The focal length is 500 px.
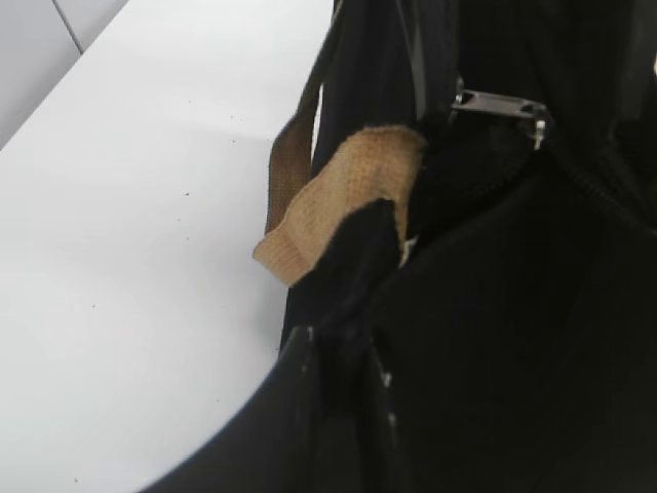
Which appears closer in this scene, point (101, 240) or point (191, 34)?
point (101, 240)

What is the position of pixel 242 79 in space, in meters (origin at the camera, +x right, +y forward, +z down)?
(-0.072, 0.423, -0.125)

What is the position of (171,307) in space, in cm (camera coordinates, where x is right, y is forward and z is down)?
(-9.2, 29.7, 4.6)

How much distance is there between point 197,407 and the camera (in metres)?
0.257

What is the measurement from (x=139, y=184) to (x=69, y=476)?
19.1 cm

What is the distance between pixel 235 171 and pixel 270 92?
8.7 cm

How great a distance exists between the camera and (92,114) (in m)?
0.412

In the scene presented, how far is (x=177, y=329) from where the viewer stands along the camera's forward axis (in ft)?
0.941

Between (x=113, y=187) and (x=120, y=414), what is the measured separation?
0.168 metres

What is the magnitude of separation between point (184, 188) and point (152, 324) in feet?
0.345

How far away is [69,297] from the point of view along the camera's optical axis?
0.306 meters

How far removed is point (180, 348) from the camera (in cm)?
27.9

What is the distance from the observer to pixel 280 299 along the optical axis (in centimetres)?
29.5

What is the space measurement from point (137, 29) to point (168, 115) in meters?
0.136

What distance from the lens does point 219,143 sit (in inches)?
14.95

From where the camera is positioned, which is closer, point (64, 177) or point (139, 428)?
point (139, 428)

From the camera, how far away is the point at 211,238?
326 mm

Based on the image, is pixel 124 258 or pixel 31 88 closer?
pixel 124 258

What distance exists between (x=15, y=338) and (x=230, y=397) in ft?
0.437

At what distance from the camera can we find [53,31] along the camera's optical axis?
1.530 feet

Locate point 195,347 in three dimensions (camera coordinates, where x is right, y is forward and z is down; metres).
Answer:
(-0.073, 0.279, 0.065)
